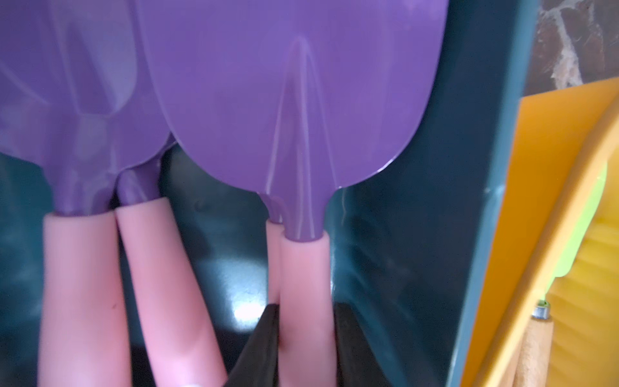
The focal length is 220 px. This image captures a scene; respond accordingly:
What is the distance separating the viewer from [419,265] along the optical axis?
7.3 centimetres

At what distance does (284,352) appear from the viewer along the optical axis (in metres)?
0.070

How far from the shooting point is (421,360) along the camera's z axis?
7.5 cm

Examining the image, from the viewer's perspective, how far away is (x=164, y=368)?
83 mm

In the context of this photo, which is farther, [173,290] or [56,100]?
[173,290]

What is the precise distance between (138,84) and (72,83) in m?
0.017

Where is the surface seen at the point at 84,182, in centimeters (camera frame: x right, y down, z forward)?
(-7.2, -0.3, 7.0)

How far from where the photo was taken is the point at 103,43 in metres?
0.063

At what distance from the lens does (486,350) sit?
7.4 cm

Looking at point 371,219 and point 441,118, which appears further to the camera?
point 371,219

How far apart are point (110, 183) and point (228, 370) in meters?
0.101

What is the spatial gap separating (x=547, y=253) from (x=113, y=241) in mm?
141

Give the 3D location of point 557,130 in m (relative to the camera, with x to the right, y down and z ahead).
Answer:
(0.085, -0.020, 0.074)

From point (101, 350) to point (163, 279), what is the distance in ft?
0.093

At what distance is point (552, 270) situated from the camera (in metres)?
0.066

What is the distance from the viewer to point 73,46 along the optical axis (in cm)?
6.1
